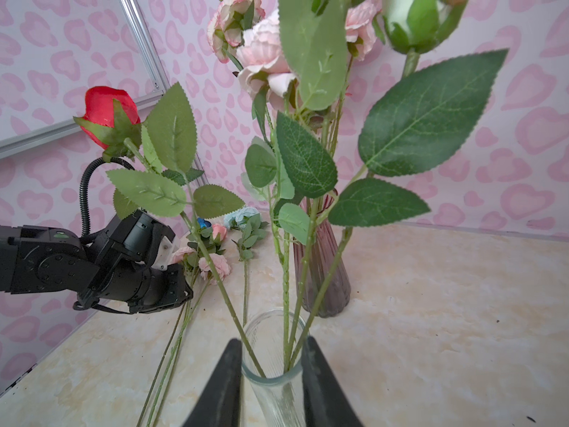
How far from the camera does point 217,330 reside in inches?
18.28

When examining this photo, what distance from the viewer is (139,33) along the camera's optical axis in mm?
672

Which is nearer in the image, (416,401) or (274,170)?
(274,170)

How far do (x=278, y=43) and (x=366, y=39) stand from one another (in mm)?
193

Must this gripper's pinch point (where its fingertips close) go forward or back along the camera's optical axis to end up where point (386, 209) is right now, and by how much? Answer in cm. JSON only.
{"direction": "forward", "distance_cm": 2.5}

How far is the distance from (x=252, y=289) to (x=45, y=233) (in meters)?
0.36

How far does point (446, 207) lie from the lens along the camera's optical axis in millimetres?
566

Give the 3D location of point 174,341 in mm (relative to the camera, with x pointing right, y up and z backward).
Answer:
(-223, -241, -465)

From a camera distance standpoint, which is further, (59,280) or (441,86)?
(59,280)

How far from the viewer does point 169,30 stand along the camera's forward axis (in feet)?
2.16

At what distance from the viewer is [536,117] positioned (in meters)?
0.43

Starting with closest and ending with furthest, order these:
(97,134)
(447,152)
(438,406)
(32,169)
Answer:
(447,152), (97,134), (438,406), (32,169)

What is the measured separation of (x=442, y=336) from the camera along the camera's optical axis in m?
0.38

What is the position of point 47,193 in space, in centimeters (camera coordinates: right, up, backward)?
(-58.1, 4.5, -54.5)

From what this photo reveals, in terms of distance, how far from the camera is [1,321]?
0.49 metres

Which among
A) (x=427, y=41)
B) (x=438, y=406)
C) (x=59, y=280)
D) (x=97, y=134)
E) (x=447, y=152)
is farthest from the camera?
(x=438, y=406)

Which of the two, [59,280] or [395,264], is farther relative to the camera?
[395,264]

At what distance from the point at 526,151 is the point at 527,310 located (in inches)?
10.21

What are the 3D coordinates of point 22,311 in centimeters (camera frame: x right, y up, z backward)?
(-62.0, -21.6, -52.0)

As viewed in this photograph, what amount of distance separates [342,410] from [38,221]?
2.527 feet

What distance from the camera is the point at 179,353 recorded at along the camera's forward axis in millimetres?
440

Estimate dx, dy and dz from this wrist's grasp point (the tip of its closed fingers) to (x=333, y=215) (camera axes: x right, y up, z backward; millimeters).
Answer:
(35, 50, -46)

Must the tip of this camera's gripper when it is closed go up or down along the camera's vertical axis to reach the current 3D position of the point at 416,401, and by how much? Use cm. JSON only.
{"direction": "down", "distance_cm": 17.8}

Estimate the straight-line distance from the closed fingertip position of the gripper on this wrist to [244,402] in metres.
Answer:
0.34

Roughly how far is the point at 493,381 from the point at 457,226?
1.082 ft

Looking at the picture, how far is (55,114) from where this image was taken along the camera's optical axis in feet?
1.79

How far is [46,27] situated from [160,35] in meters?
0.26
